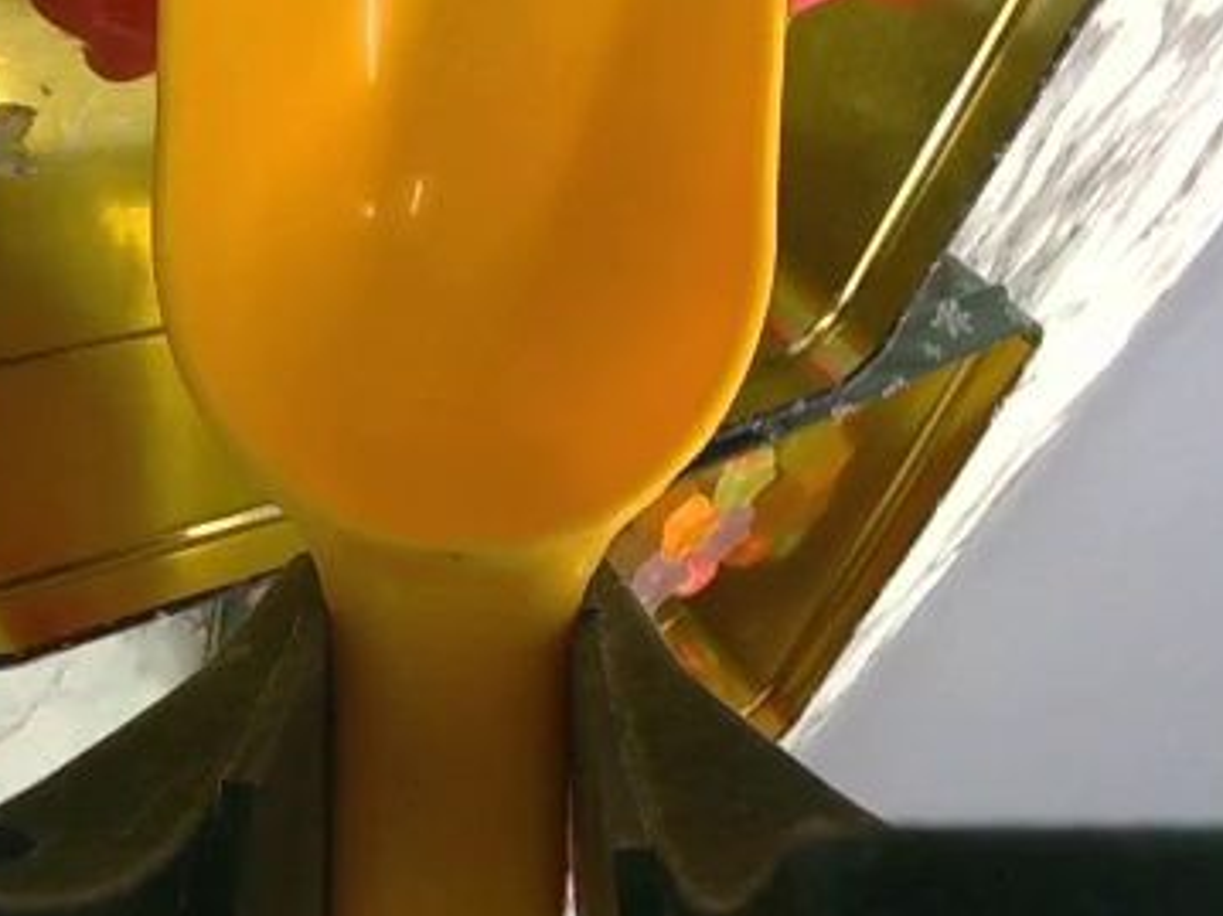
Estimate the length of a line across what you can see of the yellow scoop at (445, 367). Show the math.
Physical size ≈ 5.3 cm
Edges: (178, 360), (740, 376)
Size in pixels = √((740 − 178)² + (376 − 360)²) = 562 px
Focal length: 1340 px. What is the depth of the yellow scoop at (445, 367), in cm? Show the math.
Distance from the camera = focal length × physical size / size in pixels = 1340 × 5.3 / 562 = 12.6 cm
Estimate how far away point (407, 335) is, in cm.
13.3
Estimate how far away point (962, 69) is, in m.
0.227
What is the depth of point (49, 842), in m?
0.068
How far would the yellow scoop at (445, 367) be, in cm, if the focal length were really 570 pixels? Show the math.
Distance from the camera = focal length × physical size / size in pixels = 570 × 5.3 / 562 = 5.4 cm
